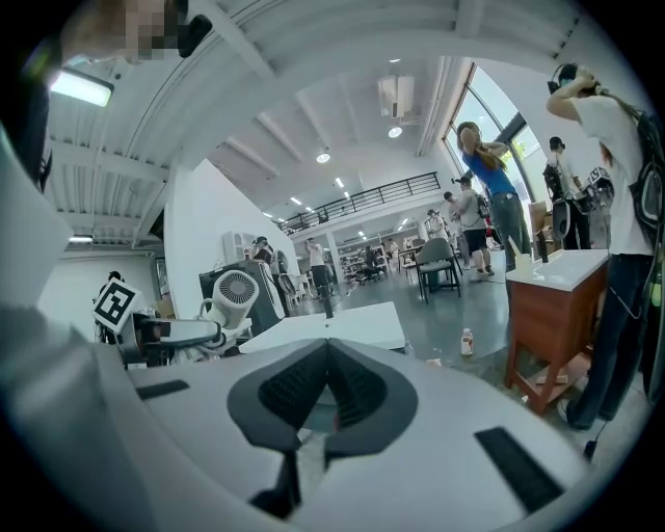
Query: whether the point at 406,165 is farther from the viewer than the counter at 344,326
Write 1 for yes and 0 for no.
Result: 1
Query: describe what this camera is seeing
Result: A fisheye view past a dark two-jaw gripper into a big white workshop-like room with several people standing around, desks, a chair and an upper level with a black railing.
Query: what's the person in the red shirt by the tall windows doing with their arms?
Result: That shirt is blue, not red; their arms are raised to their head.
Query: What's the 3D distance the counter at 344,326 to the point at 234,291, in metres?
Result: roughly 0.55 meters
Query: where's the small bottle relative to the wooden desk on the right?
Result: The bottle is on the floor next to the desk, to its left.
